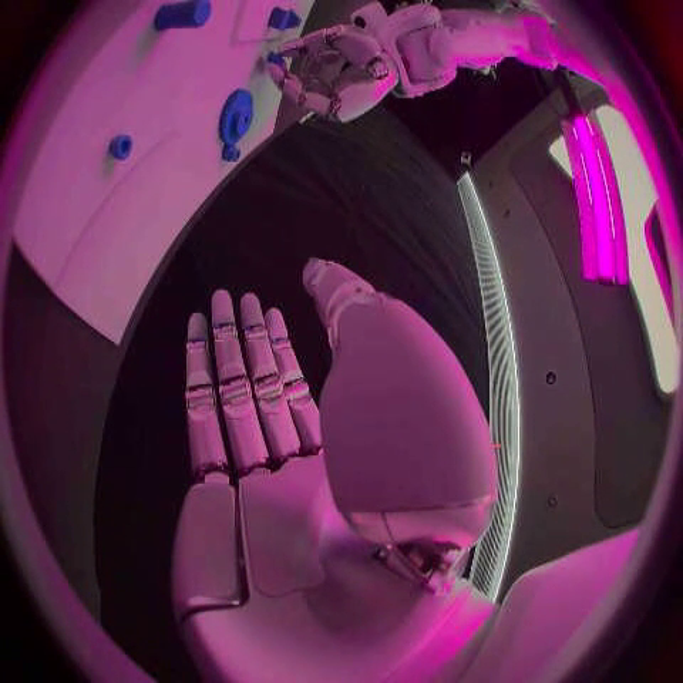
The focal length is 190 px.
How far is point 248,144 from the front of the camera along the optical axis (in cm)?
21.8

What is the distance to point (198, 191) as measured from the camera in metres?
0.171

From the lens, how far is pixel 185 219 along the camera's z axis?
172 millimetres

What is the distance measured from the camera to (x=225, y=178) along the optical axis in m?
0.212

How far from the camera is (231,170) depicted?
213 millimetres
